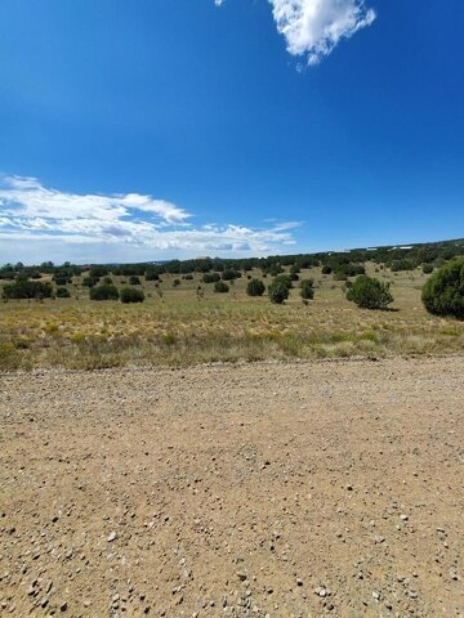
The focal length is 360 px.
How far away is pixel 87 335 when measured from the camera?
19.0 metres

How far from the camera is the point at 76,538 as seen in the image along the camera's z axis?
11.4 ft

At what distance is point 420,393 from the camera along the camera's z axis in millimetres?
7336

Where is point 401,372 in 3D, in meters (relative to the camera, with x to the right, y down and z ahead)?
(4.21, 1.59, 8.86)

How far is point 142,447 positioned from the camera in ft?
16.8

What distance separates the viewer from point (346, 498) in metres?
4.07

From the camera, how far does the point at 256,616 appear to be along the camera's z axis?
2748mm

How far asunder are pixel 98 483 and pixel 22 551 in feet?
3.42

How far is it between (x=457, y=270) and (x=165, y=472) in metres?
26.1

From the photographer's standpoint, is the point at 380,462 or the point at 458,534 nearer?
the point at 458,534

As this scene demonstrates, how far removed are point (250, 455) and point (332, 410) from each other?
2173mm

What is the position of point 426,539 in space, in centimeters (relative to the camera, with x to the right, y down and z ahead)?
(190, 226, 348)

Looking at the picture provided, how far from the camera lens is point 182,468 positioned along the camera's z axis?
15.1 feet

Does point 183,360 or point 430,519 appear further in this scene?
point 183,360

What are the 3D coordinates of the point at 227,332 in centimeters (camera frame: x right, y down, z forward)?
(-27, 134, 2011)

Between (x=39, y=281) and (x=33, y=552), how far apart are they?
72.2m

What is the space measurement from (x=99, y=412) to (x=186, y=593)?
3.99 m

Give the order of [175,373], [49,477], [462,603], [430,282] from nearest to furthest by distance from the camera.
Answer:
[462,603] < [49,477] < [175,373] < [430,282]

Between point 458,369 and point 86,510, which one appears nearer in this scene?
point 86,510

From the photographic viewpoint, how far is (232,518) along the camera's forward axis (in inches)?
148

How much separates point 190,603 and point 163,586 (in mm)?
280

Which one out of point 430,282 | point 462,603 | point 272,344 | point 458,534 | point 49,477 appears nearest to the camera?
point 462,603

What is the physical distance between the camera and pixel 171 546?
11.1 feet
